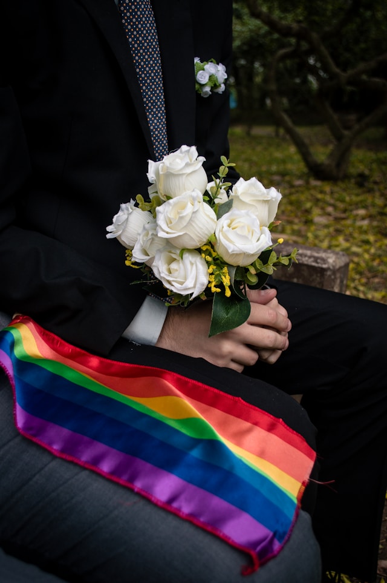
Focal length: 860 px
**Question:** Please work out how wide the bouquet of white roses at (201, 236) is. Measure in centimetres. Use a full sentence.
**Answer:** Side to side, the width of the bouquet of white roses at (201, 236) is about 19.0 centimetres.

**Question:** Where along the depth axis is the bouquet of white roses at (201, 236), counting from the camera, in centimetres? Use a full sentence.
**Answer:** The bouquet of white roses at (201, 236) sits 101.9 centimetres from the camera.

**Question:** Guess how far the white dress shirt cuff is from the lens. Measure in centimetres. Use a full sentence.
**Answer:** Along the camera's viewing axis, the white dress shirt cuff is 113.6 centimetres out.

